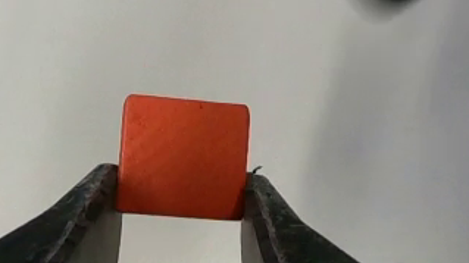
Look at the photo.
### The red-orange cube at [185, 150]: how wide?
2.9 centimetres, roughly.

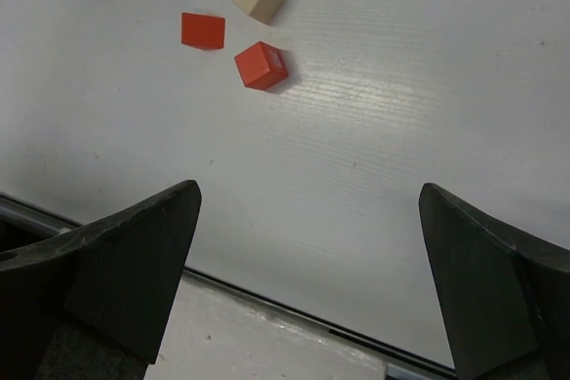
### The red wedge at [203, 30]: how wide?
3.8 centimetres, roughly.

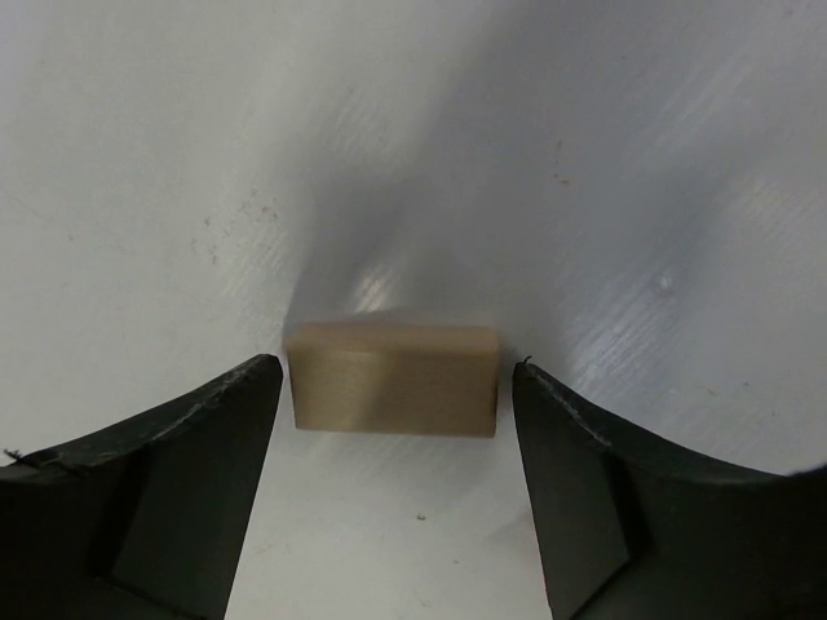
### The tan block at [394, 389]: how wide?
3.2 centimetres, roughly.

